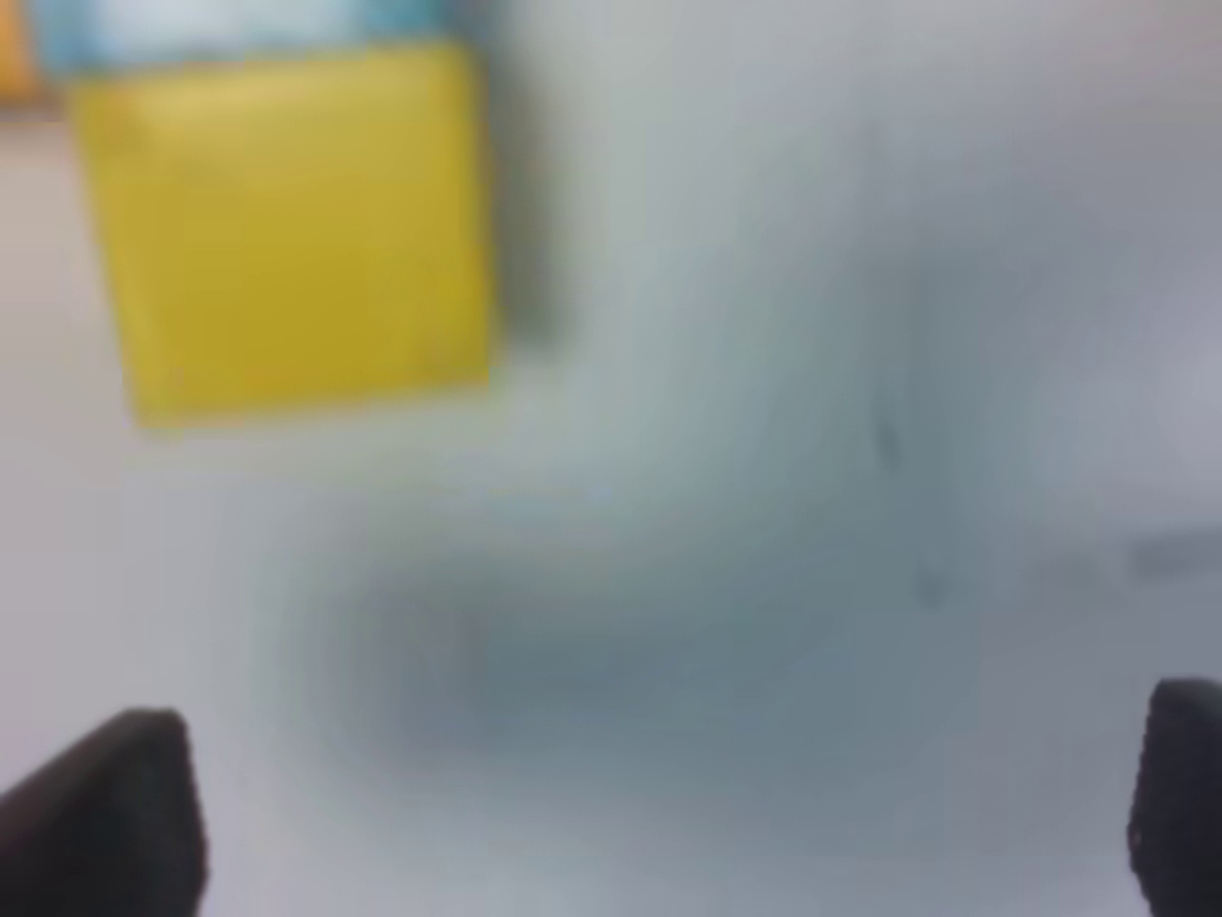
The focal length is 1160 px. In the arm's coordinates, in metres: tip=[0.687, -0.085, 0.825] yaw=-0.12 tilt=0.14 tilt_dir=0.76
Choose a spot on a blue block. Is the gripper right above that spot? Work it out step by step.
Blue block: pixel (83, 37)
Where the gripper would land: (576, 515)
Error right in the picture ~ -0.055 m
Error up in the picture ~ 0.069 m
Picture right, in the arm's axes = (cos(yaw), sin(yaw)) = (cos(-0.12), sin(-0.12)) = (0.993, -0.120)
Picture up, in the arm's axes = (-sin(yaw), cos(yaw)) = (0.120, 0.993)
Move = error right * picture right + error up * picture up = -0.055 * (0.993, -0.120) + 0.069 * (0.120, 0.993) = (-0.046, 0.075) m
Goal = tip + move = (0.687, -0.085) + (-0.046, 0.075) = (0.641, -0.010) m
Distance to move = sqrt((-0.046)**2 + 0.075**2) = 0.088 m
Lined up (within 0.02 m)? 0.088 >= 0.02, so no
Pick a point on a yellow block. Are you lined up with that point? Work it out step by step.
Yellow block: pixel (294, 209)
Where the gripper would land: (576, 515)
Error right in the picture ~ -0.035 m
Error up in the picture ~ 0.052 m
Picture right, in the arm's axes = (cos(yaw), sin(yaw)) = (cos(-0.12), sin(-0.12)) = (0.993, -0.120)
Picture up, in the arm's axes = (-sin(yaw), cos(yaw)) = (0.120, 0.993)
Move = error right * picture right + error up * picture up = -0.035 * (0.993, -0.120) + 0.052 * (0.120, 0.993) = (-0.029, 0.056) m
Goal = tip + move = (0.687, -0.085) + (-0.029, 0.056) = (0.658, -0.029) m
Distance to move = sqrt((-0.029)**2 + 0.056**2) = 0.063 m
Lined up (within 0.02 m)? 0.063 >= 0.02, so no
